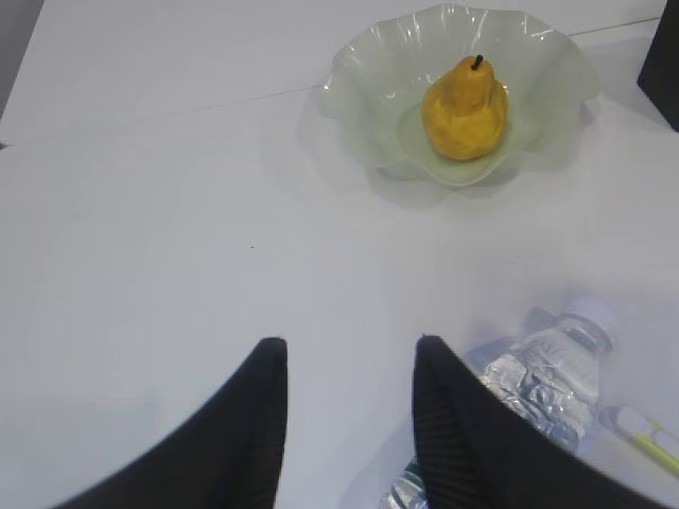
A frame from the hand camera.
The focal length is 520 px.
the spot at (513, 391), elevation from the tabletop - 53 mm
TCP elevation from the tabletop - 211 mm
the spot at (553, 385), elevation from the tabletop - 49 mm
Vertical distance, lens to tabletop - 326 mm
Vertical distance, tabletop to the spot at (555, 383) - 48 mm
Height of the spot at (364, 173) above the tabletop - 0 mm
